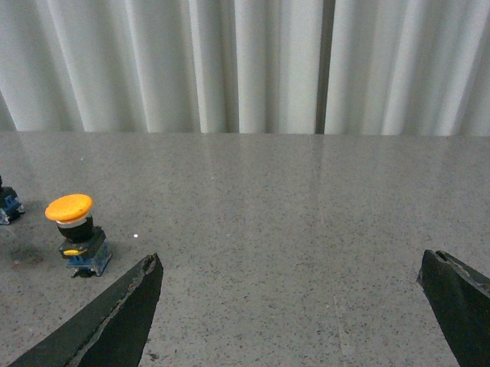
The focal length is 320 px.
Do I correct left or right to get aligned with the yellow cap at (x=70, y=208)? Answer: left
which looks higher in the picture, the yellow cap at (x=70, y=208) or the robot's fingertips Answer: the yellow cap at (x=70, y=208)
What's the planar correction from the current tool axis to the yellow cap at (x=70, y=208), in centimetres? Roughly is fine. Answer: 17 centimetres left and 8 centimetres down
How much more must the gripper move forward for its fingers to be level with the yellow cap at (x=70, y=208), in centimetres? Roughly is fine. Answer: 16 centimetres
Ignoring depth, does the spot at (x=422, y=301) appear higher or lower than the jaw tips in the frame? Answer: lower
